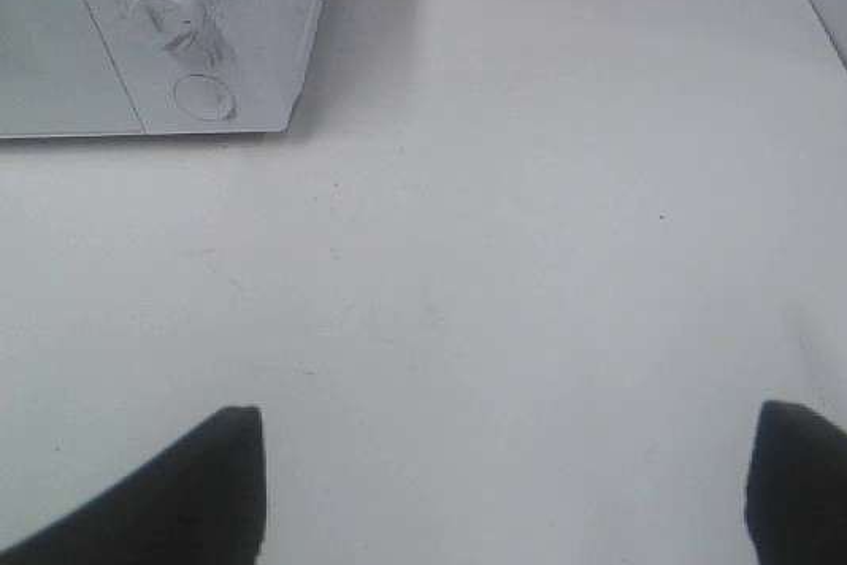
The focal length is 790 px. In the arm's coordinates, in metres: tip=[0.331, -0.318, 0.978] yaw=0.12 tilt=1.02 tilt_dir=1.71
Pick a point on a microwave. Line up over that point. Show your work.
Microwave: at (156, 19)
Going straight down, the gripper lands: below the image
Gap right in the image ≈ -0.190 m
Gap up in the image ≈ 0.322 m
Image right, in the arm's axes = (cos(yaw), sin(yaw)) = (cos(0.12), sin(0.12)) = (0.993, 0.120)
Image up, in the arm's axes = (-sin(yaw), cos(yaw)) = (-0.120, 0.993)
Move = gap right × image right + gap up × image up = -0.190 × (0.993, 0.120) + 0.322 × (-0.120, 0.993) = (-0.227, 0.297) m
Goal = tip + move = (0.331, -0.318) + (-0.227, 0.297) = (0.104, -0.021) m
Distance to move = √((-0.227)² + 0.297²) = 0.374 m
Lined up before the move (within 0.02 m)? 0.374 ≥ 0.02, so no
